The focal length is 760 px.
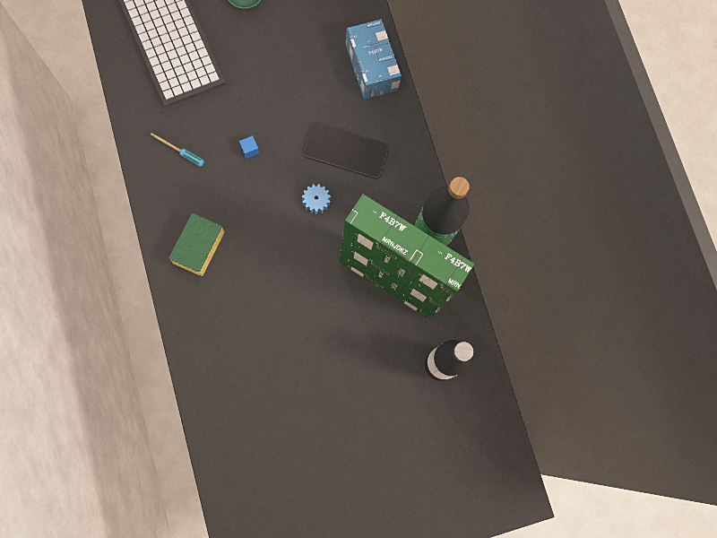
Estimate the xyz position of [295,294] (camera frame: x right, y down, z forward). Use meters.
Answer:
(-0.120, 0.048, 1.430)

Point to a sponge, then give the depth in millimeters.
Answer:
[196,244], 1399 millimeters

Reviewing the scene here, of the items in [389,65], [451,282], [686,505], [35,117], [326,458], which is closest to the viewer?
[451,282]

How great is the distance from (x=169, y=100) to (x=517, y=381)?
1157 millimetres

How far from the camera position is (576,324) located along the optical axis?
1512mm

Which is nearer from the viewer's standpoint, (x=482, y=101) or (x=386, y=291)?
(x=386, y=291)

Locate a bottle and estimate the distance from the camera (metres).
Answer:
(444, 211), 1.246 metres

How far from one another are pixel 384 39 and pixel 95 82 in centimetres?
127.8

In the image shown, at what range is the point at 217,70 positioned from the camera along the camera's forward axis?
59.20 inches

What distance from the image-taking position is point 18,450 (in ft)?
3.957

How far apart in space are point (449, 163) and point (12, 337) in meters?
1.249

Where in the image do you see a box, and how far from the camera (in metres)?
(373, 59), 1.472 metres

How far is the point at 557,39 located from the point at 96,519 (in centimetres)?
125.0

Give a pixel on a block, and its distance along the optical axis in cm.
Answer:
(249,147), 145.8 cm

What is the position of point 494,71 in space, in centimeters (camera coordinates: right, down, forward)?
(28.5, -41.5, 158.9)

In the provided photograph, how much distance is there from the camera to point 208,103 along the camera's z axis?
150.2 centimetres

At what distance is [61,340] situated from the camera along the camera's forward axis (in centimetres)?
159.1

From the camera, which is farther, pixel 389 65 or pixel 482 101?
pixel 482 101

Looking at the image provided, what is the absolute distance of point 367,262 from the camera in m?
1.321

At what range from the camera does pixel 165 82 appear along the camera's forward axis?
1.489 meters

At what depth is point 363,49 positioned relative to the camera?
1475 mm
